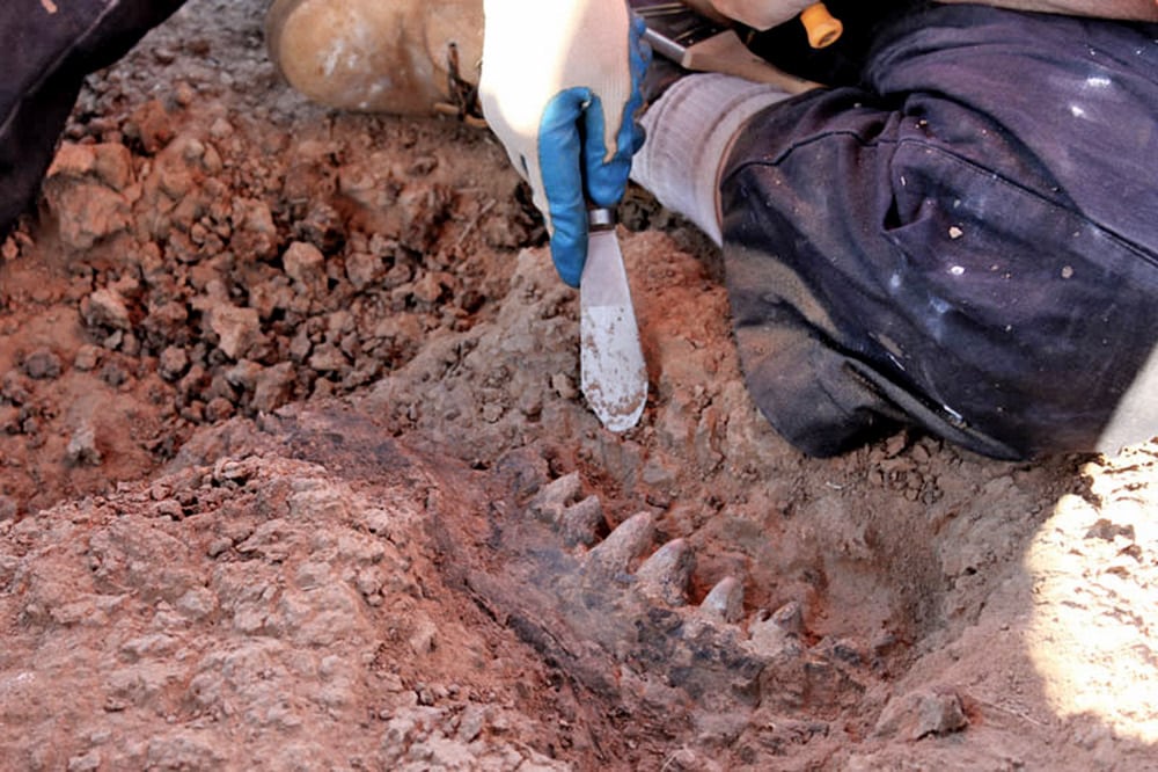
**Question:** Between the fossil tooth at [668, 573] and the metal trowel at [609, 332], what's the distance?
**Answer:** distance from the fossil tooth at [668, 573] to the metal trowel at [609, 332] is roughly 0.145 meters

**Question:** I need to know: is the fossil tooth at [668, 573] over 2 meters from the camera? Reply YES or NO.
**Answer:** NO

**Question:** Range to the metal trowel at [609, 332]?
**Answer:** Seen from the camera, the metal trowel at [609, 332] lies at a depth of 0.850 meters.

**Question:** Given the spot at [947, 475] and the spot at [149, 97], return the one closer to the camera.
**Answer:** In the depth comparison of the spot at [947, 475] and the spot at [149, 97], the closer one is the spot at [947, 475].

